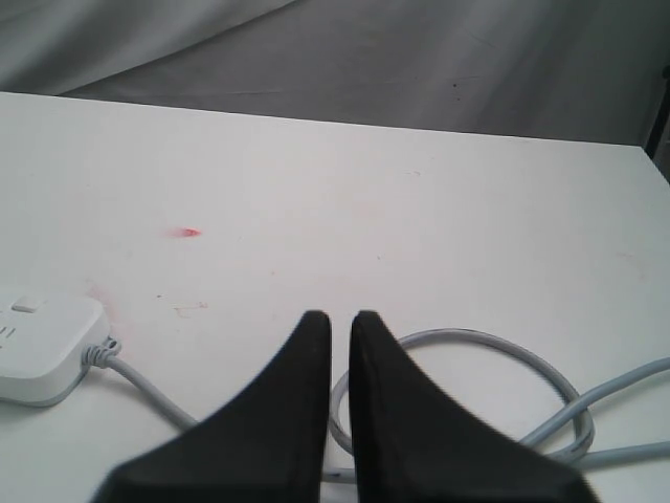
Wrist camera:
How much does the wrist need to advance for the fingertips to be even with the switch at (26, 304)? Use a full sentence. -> The forward offset of the switch at (26, 304) from the gripper's fingertips along the gripper's axis is 20.3 cm.
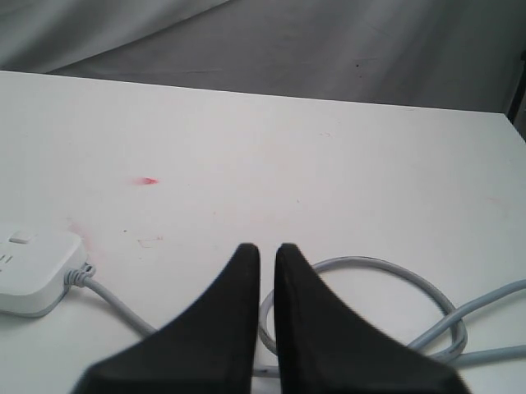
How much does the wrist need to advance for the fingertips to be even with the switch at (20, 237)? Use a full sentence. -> The forward offset of the switch at (20, 237) from the gripper's fingertips along the gripper's axis is 20.3 cm.
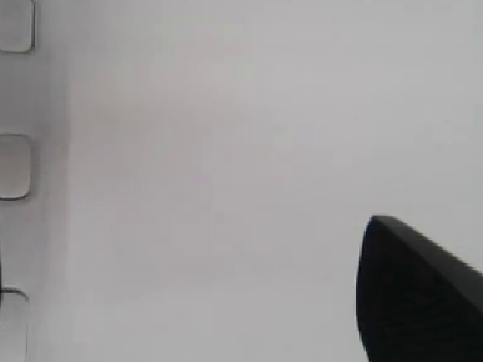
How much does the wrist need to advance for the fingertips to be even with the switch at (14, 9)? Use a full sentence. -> The forward offset of the switch at (14, 9) from the gripper's fingertips along the gripper's axis is 7.7 cm.
